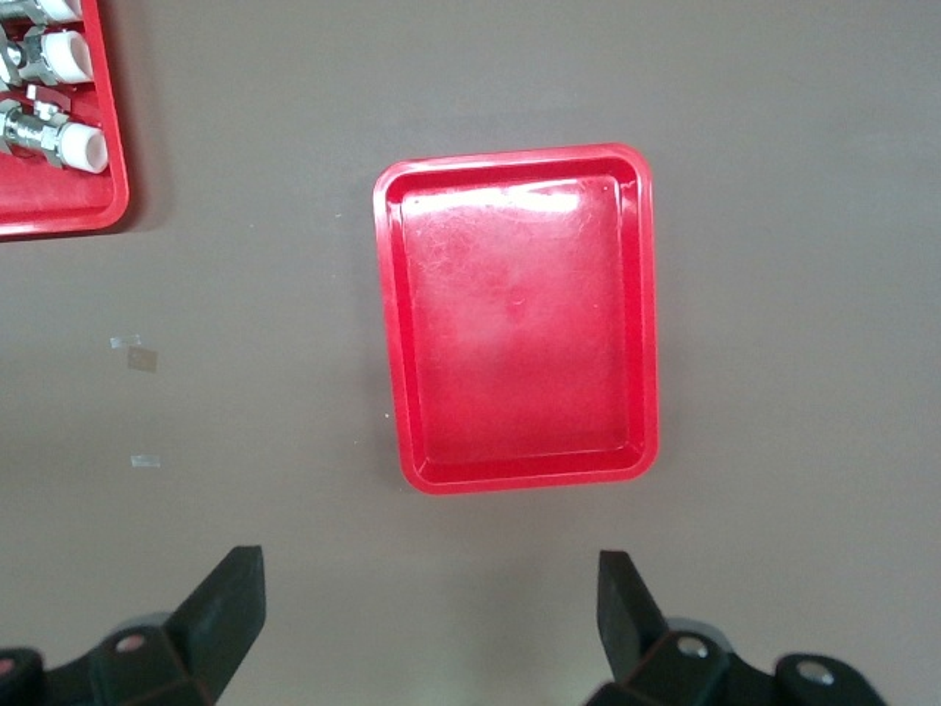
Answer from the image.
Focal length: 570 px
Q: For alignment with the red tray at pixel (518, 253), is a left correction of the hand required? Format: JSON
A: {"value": false}
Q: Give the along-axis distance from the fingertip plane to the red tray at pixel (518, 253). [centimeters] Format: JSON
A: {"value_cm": 42}
